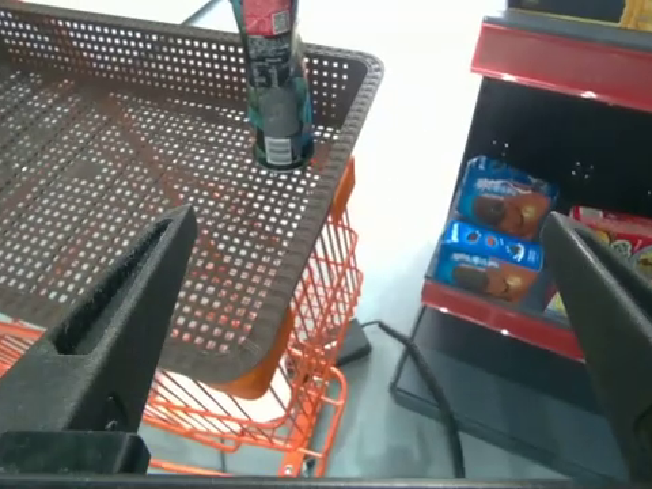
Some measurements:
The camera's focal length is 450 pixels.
- Does the spot at pixel x=203, y=193 sit beyond the 300mm mark from the camera? (yes/no)
- yes
- Q: distance between the spot at pixel x=637, y=211 and the spot at pixel x=256, y=237?
- 636mm
- What's the z-distance of the spot at pixel x=40, y=254 from the camera?
- 403mm
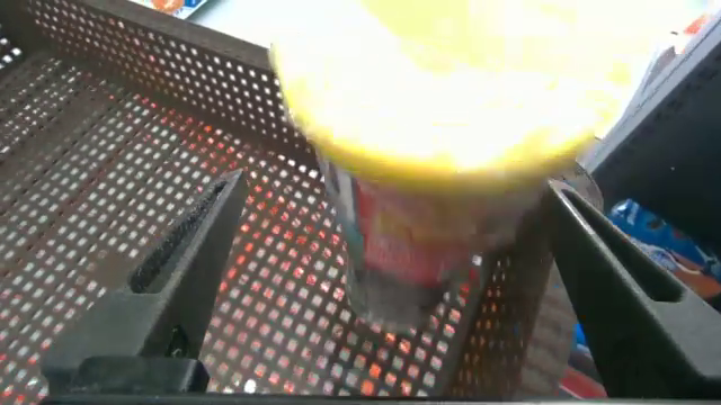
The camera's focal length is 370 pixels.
- Does the spot at pixel x=36, y=232 sit beyond the 210mm mark from the camera? (yes/no)
- yes
- Q: distance between the spot at pixel x=113, y=277 and the spot at pixel x=157, y=104?
- 172mm
- What's the z-distance of the spot at pixel x=113, y=277 from the camera?
- 279mm
